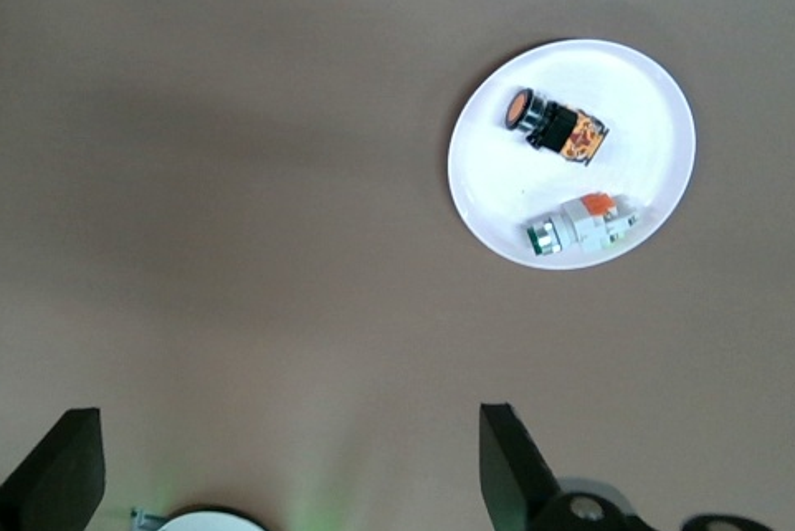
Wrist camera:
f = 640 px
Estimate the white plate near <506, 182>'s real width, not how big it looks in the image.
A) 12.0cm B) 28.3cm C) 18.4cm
C
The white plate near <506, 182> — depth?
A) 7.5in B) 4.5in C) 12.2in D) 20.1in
D
